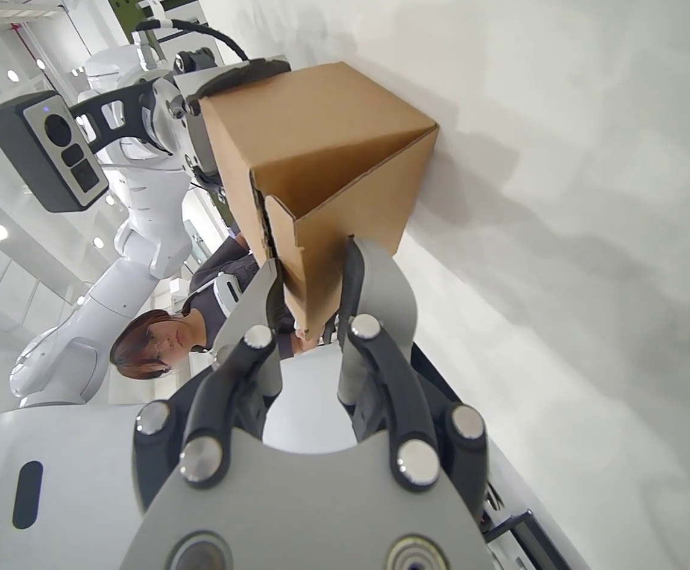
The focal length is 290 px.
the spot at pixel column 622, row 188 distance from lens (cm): 6.7
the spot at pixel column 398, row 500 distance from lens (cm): 5.7
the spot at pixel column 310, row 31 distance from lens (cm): 16.0
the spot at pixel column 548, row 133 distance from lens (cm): 7.6
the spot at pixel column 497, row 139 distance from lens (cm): 9.2
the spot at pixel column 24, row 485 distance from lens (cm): 27.0
